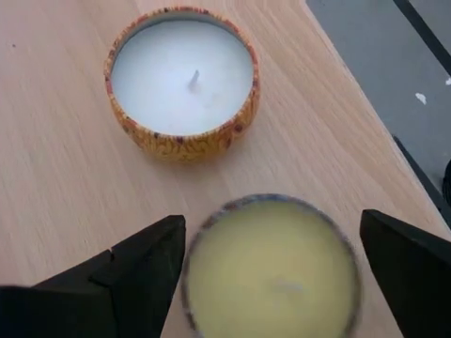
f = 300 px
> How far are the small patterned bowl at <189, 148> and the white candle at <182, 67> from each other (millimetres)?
33 millimeters
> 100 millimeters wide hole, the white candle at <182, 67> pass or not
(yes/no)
yes
